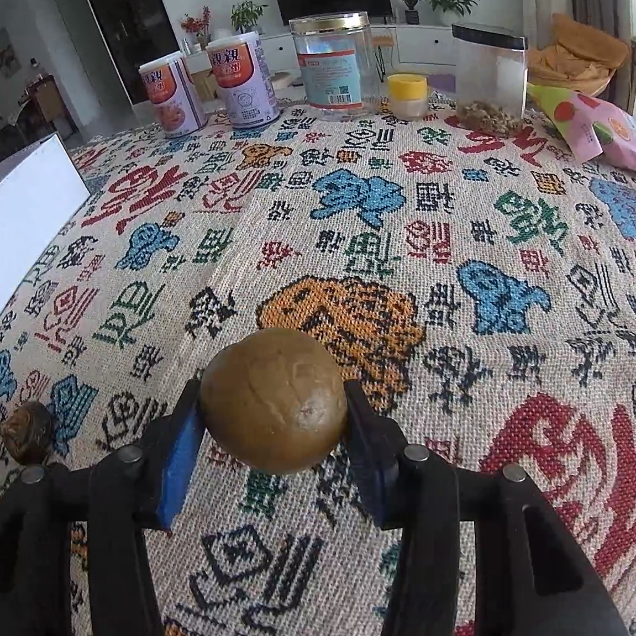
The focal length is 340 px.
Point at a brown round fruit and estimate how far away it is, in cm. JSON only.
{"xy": [273, 395], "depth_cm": 9.7}
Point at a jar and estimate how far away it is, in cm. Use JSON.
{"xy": [335, 44], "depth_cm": 27.7}
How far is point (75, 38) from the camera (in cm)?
280.3
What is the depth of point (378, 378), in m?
0.150
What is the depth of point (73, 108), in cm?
324.3
